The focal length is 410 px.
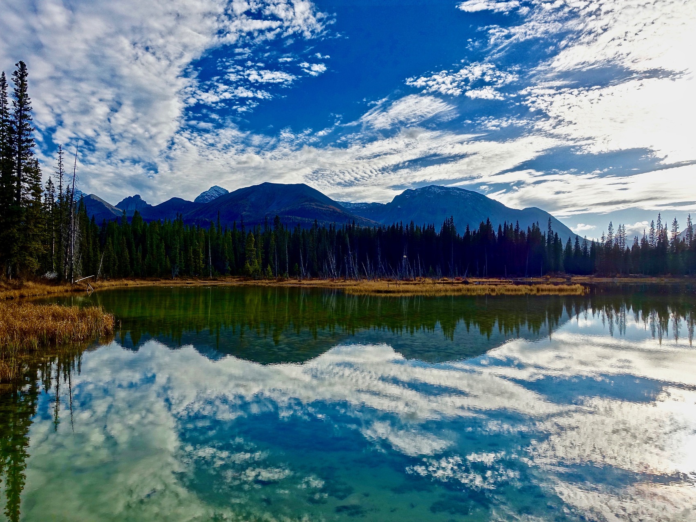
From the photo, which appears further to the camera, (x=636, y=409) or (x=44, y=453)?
(x=636, y=409)

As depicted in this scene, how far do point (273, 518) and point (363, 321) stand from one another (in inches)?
944

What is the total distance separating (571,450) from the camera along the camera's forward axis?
364 inches

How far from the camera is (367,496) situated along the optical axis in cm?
726

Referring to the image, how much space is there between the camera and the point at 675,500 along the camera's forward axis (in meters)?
7.31

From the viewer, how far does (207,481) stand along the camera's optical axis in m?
7.49

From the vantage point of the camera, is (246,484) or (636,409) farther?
(636,409)

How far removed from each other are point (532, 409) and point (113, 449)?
10.9 metres

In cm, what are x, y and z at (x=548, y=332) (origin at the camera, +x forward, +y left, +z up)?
(2562, -1243, -448)

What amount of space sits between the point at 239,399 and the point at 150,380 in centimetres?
408

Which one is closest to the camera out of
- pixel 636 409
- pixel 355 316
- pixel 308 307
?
pixel 636 409

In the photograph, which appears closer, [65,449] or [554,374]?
[65,449]

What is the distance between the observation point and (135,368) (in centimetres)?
1564

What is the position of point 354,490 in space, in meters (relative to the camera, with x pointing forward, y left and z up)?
(7.44, -0.11, -4.23)

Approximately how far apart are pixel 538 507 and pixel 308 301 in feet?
129

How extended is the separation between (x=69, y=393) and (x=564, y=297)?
5428 cm

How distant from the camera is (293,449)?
9026mm

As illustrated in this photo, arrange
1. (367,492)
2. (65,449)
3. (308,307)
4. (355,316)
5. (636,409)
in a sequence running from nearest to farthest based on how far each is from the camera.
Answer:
(367,492) < (65,449) < (636,409) < (355,316) < (308,307)

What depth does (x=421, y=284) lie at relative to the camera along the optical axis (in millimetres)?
71700

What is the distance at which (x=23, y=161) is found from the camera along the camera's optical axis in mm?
40534

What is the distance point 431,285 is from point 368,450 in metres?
60.7

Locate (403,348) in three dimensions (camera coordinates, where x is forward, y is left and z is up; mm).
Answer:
(20422, -2781, -4414)

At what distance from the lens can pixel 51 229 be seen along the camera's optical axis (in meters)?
58.8
